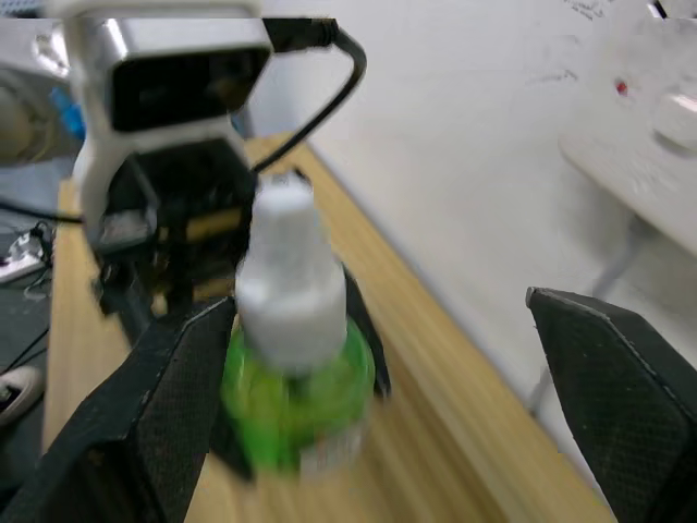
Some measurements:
Question: depth from camera for the bottle at (293,403)
No need to be exact. Spell it out.
Answer: Eleven centimetres

Question: depth from camera for the surface at (433,425)
No need to be exact. Spell it out.
Answer: Twenty-eight centimetres

Question: depth from camera for the surface at (319,311)
No need to be exact. Spell it out.
Answer: Ten centimetres

Question: depth from camera for the surface at (317,256)
No need to be exact. Spell it out.
Answer: Nine centimetres

Question: depth from camera for the surface at (650,417)
No need to be exact. Spell it out.
Answer: Six centimetres

Question: depth from camera for the surface at (657,467)
No need to be exact. Spell it out.
Answer: Six centimetres

Question: depth check: the surface at (207,394) vs the surface at (329,316), which is farther
Answer: The surface at (329,316)

Question: How far apart are the bottle at (293,403) and the surface at (317,256) in real space, point to point? No need to be exact. Spell it out.
Answer: Four centimetres

